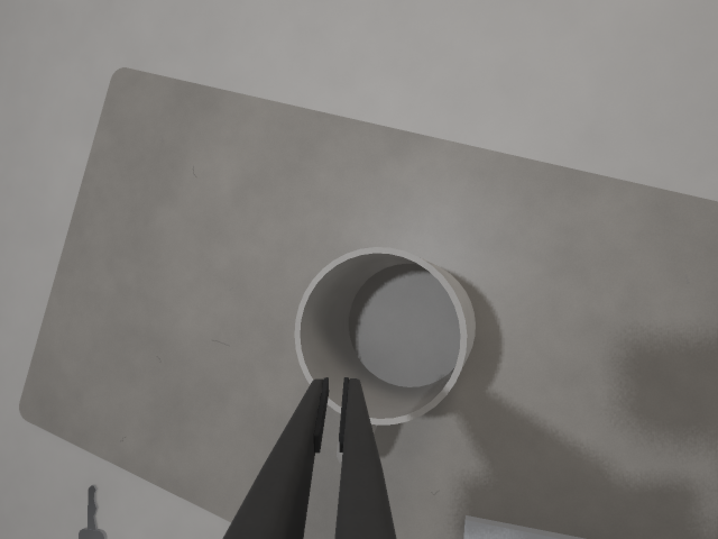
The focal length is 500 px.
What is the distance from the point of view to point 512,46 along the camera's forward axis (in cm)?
32.1

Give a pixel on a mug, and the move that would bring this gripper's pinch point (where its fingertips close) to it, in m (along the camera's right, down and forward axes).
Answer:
(385, 331), offset (0.025, 0.003, 0.163)

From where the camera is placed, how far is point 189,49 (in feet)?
1.266

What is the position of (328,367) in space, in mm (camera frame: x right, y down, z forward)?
(-17, 54, 277)

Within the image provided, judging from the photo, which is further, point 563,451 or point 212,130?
point 212,130

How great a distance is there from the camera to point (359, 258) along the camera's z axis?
258 mm

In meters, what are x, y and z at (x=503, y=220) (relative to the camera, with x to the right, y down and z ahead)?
(0.090, -0.031, 0.317)

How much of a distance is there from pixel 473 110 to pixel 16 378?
0.415 meters

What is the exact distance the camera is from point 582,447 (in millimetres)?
298

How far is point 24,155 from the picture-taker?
16.70 inches

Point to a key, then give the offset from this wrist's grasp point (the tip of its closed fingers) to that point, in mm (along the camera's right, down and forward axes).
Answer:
(91, 518), offset (-197, 152, 220)

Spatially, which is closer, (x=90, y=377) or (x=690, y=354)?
(x=690, y=354)

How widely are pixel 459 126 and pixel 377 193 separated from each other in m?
0.068

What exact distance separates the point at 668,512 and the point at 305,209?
0.285m

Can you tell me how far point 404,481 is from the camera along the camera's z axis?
0.325 metres

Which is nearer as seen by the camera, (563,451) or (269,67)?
(563,451)

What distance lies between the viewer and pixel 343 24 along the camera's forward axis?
0.353 metres

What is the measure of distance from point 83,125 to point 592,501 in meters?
0.454

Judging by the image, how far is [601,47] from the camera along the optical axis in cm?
30.7
